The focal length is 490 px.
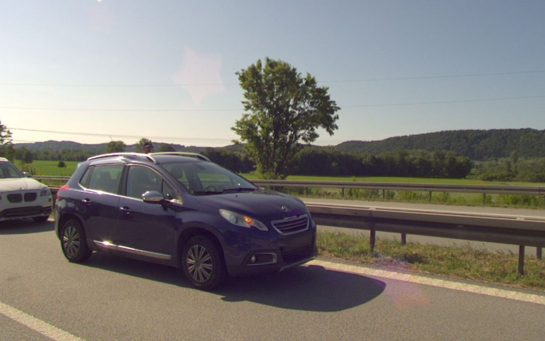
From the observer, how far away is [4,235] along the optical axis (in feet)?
31.1

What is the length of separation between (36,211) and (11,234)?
117cm

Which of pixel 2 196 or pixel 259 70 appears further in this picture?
pixel 259 70

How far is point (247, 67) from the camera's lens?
29886 millimetres

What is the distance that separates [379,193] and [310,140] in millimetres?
6176

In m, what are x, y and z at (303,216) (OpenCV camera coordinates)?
(0.36, 0.53, 5.84)

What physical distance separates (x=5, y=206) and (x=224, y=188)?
6.48 m

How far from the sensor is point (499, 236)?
20.0 ft

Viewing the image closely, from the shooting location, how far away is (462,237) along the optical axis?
6.32 m

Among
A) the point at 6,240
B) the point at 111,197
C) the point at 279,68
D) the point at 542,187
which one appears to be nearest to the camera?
the point at 111,197

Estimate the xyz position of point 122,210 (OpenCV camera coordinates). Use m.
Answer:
(-1.94, 0.50, 6.14)

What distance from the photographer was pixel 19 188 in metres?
10.4

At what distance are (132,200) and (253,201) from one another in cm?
163

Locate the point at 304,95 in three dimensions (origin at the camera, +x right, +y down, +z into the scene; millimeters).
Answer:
(1959, -4632, 30822)

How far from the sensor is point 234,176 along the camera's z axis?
22.4 ft

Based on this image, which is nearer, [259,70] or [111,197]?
[111,197]

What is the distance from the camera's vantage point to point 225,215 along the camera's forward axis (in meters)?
5.33

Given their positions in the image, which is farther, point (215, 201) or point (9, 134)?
point (9, 134)

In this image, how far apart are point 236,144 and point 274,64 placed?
5714mm

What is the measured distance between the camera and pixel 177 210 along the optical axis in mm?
5564

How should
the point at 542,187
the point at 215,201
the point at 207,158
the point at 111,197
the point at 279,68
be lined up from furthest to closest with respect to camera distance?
the point at 279,68 > the point at 542,187 > the point at 207,158 > the point at 111,197 > the point at 215,201

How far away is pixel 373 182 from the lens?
2510cm

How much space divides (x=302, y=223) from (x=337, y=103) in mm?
24684
